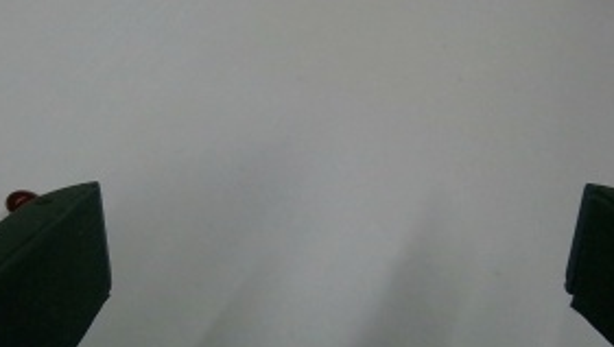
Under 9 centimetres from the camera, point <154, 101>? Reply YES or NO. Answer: NO
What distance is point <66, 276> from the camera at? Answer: Roughly 7.5 centimetres
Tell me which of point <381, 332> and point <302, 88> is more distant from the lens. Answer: Point <302, 88>
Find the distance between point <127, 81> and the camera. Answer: Roughly 18.1 centimetres
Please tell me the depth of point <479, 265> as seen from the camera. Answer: Roughly 15.4 centimetres
